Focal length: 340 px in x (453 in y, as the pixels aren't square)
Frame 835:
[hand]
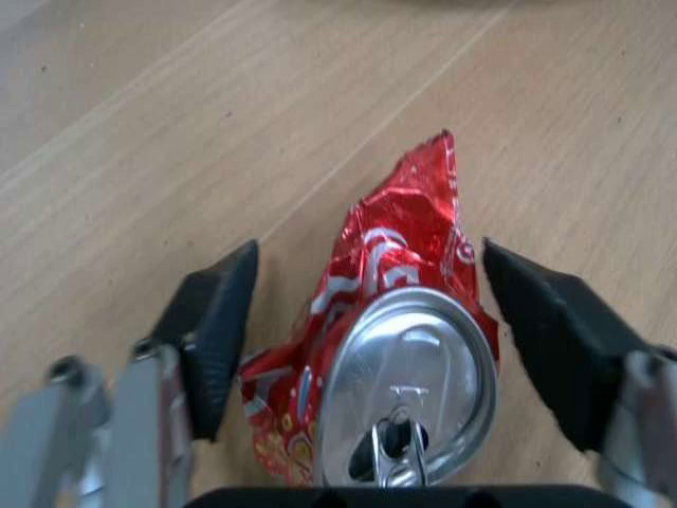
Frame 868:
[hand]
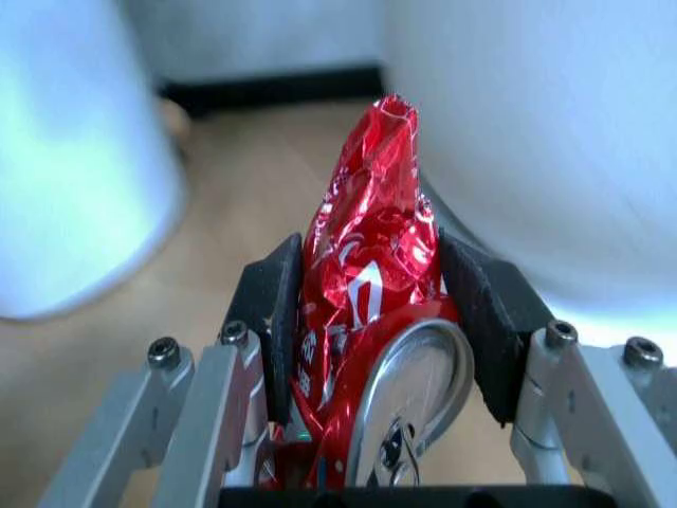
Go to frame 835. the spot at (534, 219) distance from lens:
6.0 inches
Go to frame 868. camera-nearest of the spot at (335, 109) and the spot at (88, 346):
the spot at (88, 346)
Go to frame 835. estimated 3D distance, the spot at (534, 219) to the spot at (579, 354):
3.2 inches
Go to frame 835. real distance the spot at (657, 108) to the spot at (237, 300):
8.3 inches
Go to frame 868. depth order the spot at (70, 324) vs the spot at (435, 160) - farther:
the spot at (70, 324)
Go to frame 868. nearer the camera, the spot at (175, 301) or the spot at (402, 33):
the spot at (402, 33)
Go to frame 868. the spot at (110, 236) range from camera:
20.1 inches
